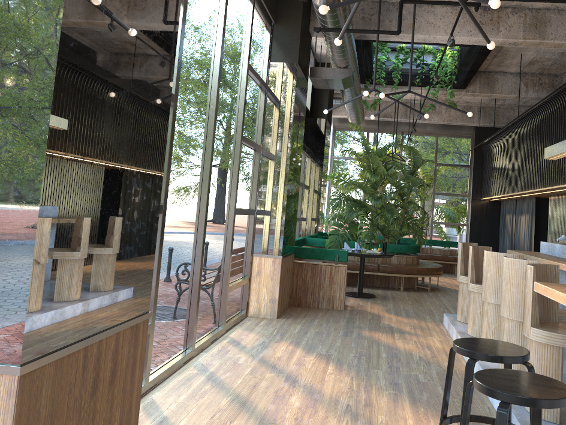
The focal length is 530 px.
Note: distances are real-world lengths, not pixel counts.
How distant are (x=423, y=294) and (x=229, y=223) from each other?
5.21m

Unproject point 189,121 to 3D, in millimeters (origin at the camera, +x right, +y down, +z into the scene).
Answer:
(-773, -759, 4484)

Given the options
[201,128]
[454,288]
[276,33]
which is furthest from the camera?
[454,288]

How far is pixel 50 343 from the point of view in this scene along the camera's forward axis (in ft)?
6.92

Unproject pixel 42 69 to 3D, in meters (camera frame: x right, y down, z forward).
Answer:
(-0.85, -0.51, 1.95)

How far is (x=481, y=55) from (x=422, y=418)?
244 inches

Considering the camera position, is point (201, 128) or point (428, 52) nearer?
point (201, 128)

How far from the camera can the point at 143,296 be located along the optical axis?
113 inches

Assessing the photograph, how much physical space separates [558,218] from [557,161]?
1.72m

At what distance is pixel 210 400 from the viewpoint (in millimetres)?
3938

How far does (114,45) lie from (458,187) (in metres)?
13.3

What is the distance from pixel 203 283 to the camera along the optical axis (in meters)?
5.26

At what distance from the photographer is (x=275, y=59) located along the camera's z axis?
6.87m

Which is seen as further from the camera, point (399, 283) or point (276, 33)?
point (399, 283)

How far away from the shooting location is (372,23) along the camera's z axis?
290 inches

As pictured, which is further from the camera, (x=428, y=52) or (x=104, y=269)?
(x=428, y=52)

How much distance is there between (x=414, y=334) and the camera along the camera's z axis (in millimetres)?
6407

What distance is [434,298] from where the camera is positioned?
9.35 m

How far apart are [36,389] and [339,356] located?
358 centimetres

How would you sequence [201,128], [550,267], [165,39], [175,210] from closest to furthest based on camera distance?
[165,39] → [550,267] → [175,210] → [201,128]

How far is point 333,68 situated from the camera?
7680mm

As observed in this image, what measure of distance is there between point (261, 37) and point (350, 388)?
434 cm

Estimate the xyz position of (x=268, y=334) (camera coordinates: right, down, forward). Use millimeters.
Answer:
(-142, 1324, 6014)
